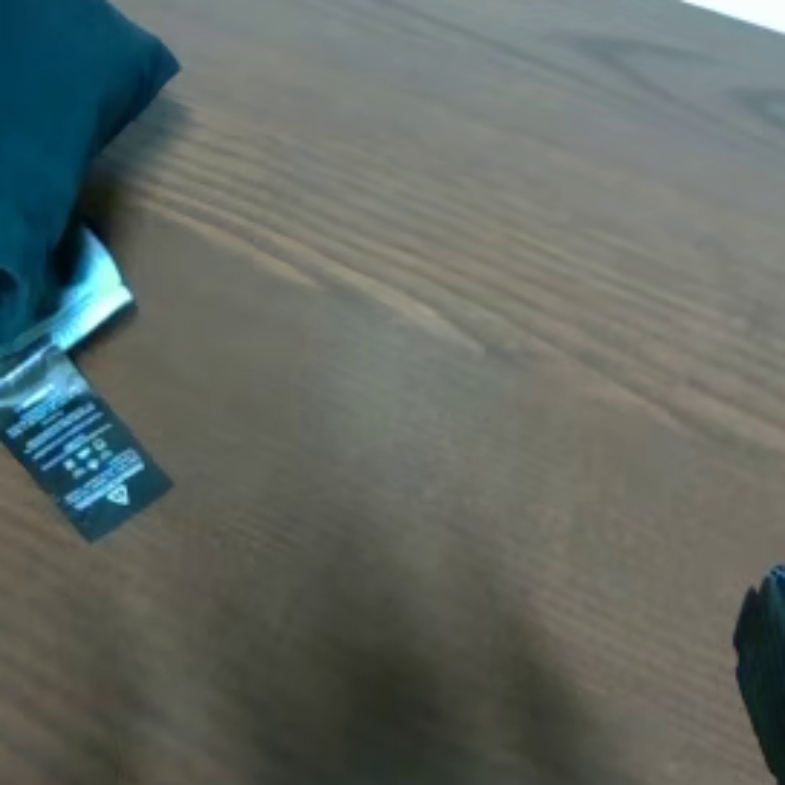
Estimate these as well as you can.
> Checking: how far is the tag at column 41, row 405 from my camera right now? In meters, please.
Around 0.28 meters.
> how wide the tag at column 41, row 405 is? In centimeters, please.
Around 3 centimeters.
